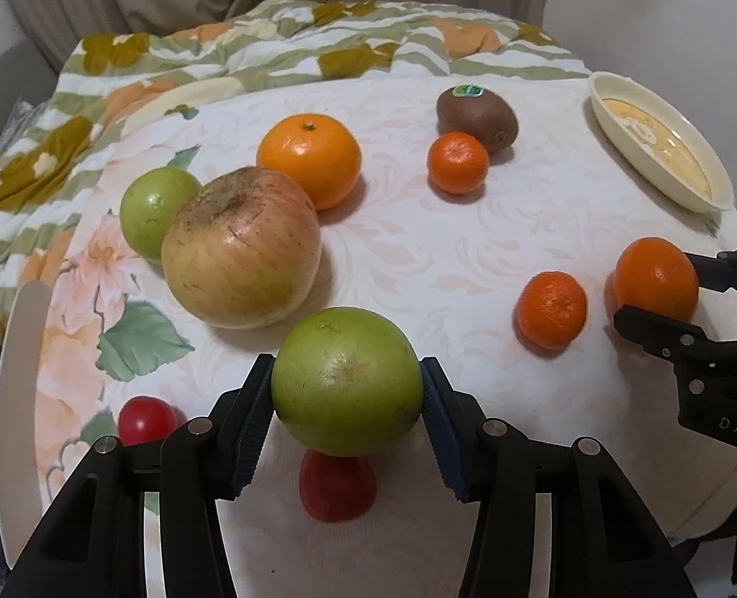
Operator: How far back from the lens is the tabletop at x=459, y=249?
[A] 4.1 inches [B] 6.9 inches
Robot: [B]
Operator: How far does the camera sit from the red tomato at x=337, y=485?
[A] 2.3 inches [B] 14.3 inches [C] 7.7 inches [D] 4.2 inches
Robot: [D]
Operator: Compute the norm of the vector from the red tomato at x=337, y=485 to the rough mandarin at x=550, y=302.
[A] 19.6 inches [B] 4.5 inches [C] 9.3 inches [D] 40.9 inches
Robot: [B]
